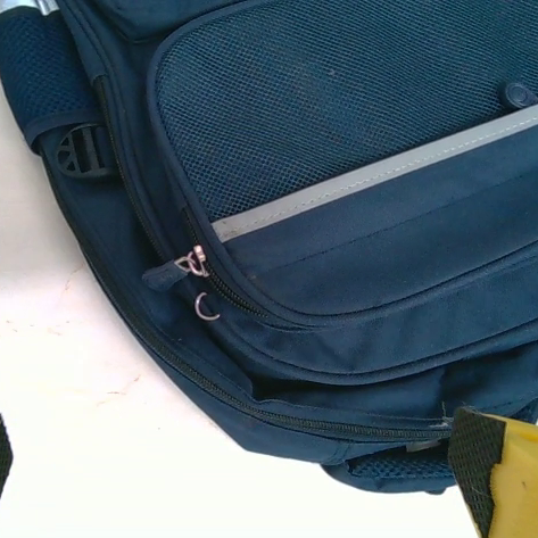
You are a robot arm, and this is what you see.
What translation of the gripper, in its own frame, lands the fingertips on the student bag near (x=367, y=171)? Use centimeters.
right by 6.3; up by 2.7; forward by 12.8
